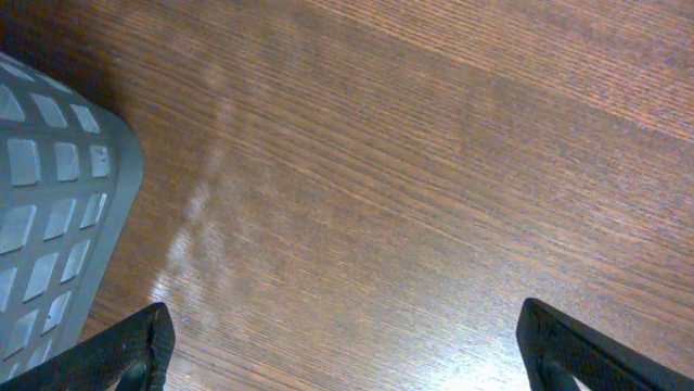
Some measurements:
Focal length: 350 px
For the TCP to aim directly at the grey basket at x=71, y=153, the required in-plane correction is 14.0 cm left and 1.4 cm up.
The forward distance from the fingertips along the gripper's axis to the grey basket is 9.7 cm.
